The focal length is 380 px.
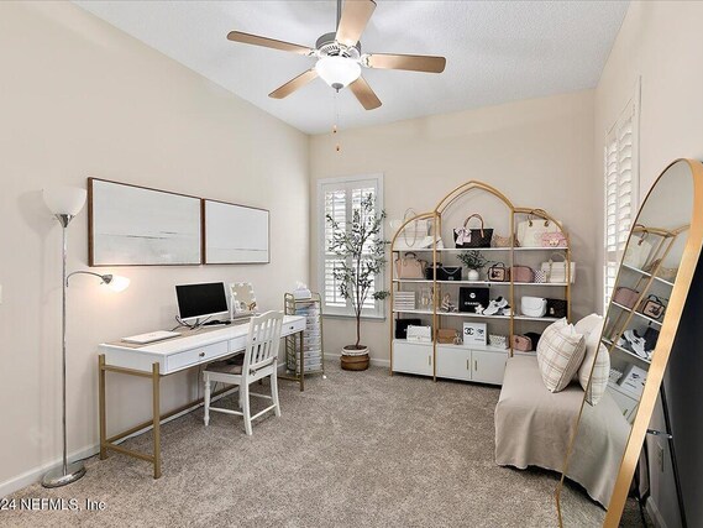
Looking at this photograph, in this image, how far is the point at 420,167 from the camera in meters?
4.55

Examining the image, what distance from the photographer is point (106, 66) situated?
9.21 feet

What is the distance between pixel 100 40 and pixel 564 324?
13.2ft

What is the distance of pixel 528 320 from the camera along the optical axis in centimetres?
399

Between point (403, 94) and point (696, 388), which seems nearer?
point (696, 388)

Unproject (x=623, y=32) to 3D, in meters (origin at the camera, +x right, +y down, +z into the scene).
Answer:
(1.93, -1.64, 2.63)

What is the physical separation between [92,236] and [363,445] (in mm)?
2412

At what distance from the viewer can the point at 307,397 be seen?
3.71m

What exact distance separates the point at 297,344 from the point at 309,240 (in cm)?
154

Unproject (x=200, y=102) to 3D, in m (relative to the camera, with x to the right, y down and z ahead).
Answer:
(-1.37, -1.48, 3.55)

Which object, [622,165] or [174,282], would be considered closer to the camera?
[622,165]

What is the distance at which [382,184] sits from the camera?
475 cm

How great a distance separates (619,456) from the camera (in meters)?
1.48

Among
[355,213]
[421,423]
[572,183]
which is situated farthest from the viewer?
[355,213]

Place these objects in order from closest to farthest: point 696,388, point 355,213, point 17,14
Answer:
point 696,388, point 17,14, point 355,213

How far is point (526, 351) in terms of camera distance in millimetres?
3742

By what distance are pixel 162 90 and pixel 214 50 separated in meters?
0.55

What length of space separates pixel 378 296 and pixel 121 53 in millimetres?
3235

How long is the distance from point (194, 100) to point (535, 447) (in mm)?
3829

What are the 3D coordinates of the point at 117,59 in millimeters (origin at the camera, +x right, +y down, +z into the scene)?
(-1714, -1502, 2877)

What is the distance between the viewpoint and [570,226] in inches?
152

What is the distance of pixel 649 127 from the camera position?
208 centimetres

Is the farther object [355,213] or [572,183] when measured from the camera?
[355,213]
